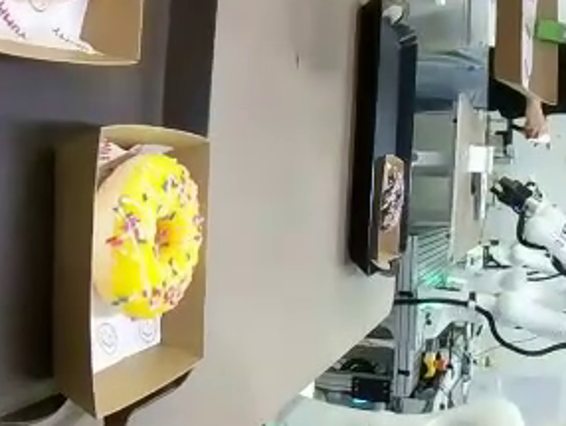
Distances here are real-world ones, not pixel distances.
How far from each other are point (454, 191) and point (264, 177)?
2.166 m

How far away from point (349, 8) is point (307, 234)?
0.298 m

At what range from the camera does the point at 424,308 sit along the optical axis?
265.0 cm

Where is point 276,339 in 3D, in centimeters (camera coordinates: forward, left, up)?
(68.6, 0.8, -12.2)

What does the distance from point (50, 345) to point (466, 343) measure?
313.5 centimetres

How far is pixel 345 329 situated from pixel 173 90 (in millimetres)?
546

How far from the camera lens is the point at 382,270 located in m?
1.015

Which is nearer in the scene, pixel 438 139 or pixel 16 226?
pixel 16 226

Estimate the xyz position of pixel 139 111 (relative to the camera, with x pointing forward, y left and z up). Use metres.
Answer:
(0.431, 0.089, 0.062)

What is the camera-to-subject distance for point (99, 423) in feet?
1.316

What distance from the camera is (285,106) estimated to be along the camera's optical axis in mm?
678

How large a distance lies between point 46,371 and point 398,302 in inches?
90.98

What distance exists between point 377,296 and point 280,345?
0.431 metres

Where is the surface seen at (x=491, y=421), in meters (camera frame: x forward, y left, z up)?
(1.054, -0.322, -0.326)

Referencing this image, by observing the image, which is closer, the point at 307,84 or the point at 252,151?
the point at 252,151

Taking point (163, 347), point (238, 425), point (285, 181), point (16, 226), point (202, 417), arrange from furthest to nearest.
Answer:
point (285, 181) > point (238, 425) > point (202, 417) > point (163, 347) > point (16, 226)

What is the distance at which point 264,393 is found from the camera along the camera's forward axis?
0.664m

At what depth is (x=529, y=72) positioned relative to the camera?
0.661 metres

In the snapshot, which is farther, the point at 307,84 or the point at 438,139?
the point at 438,139

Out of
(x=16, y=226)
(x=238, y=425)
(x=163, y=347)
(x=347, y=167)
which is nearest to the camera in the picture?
(x=16, y=226)

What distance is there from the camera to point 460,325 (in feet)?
10.312

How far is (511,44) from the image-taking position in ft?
2.104

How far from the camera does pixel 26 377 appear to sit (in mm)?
340
